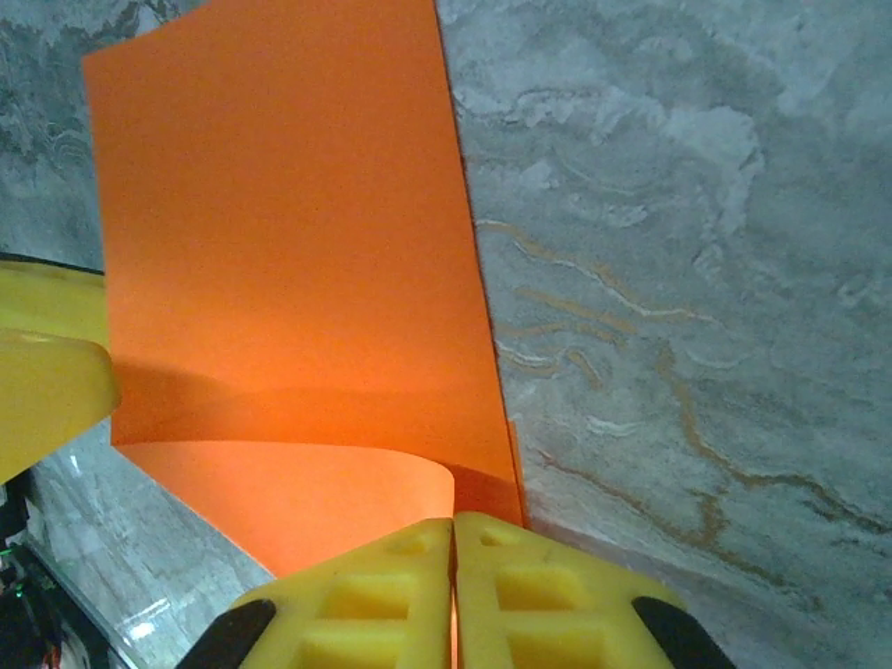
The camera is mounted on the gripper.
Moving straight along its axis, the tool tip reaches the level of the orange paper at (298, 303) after 1.9 inches.
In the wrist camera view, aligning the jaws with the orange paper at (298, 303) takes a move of 1.4 inches left and 1.0 inches up.
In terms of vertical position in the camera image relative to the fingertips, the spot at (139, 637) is further down.
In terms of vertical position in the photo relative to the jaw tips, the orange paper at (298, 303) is further up.
